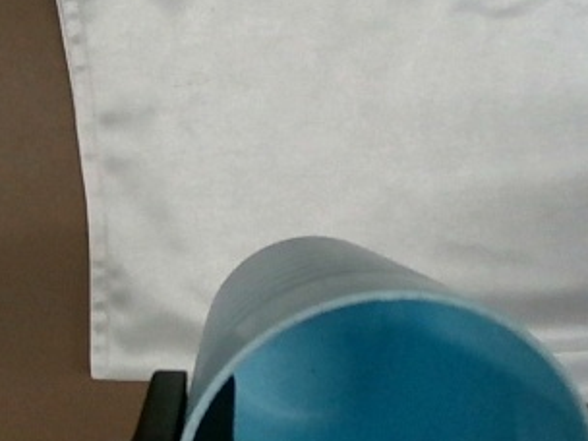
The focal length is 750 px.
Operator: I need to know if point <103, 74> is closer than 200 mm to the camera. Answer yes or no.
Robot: no
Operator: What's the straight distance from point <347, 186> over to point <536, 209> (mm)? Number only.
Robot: 108
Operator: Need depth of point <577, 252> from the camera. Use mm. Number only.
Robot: 440
